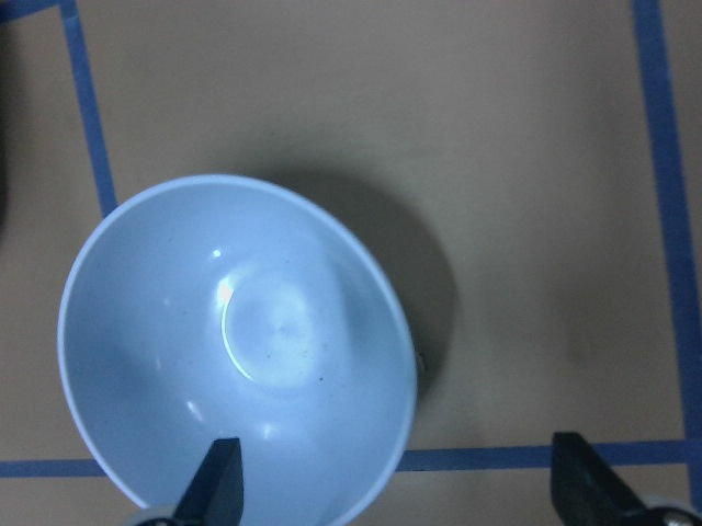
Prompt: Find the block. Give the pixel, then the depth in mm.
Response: I can't spot any block.

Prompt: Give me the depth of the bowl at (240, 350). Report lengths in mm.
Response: About 226 millimetres

